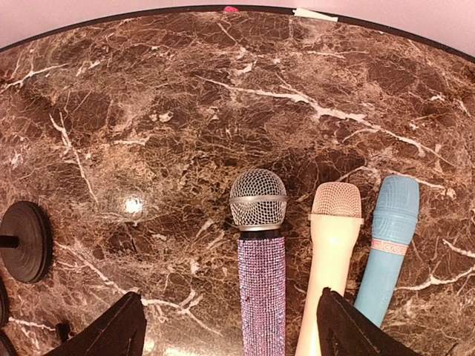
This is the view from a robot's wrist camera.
Input: For someone being photographed and looking back at this camera, is the beige microphone at (335, 219) on their left or right?
Output: left
Input: Suppose the beige microphone at (335, 219) stays put and the glittery microphone at (257, 202) is blown toward it. Would the glittery microphone at (257, 202) drift to the right in the photo?
Output: yes
